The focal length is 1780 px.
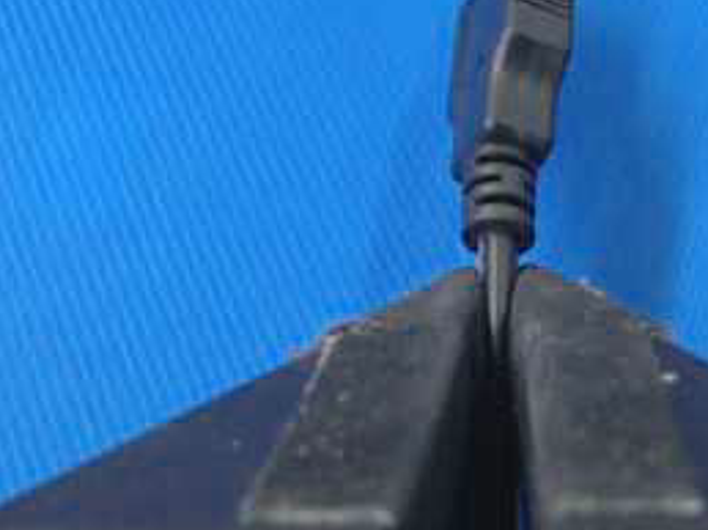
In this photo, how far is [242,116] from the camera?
7.80 inches

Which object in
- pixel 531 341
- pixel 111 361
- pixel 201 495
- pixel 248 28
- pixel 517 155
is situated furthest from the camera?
pixel 248 28

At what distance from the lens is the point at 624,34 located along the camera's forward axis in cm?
20.3

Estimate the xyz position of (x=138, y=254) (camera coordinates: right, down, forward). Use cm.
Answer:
(-2.2, -0.1, 18.8)

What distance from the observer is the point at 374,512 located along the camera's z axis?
9.1 cm

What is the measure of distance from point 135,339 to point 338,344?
56 millimetres

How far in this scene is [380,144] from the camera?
0.195 m

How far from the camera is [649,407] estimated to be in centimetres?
11.1

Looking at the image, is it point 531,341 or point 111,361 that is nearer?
point 531,341

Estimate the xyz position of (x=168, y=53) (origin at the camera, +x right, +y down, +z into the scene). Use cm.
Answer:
(-2.1, -2.4, 20.3)

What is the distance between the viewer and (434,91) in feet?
0.647

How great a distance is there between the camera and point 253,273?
18.6 cm

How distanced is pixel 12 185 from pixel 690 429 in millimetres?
105

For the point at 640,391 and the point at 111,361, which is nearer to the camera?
the point at 640,391

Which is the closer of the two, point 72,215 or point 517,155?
point 517,155

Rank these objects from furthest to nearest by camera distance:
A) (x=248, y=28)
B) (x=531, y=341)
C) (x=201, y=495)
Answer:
(x=248, y=28), (x=531, y=341), (x=201, y=495)

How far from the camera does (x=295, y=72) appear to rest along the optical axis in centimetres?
20.1

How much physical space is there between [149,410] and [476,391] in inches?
1.90

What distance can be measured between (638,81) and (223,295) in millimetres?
53

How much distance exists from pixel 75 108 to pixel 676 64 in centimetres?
6.7

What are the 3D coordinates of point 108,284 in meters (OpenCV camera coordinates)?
(-0.025, 0.002, 0.186)

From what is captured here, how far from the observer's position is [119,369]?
181 millimetres

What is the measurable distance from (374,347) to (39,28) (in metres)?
0.090
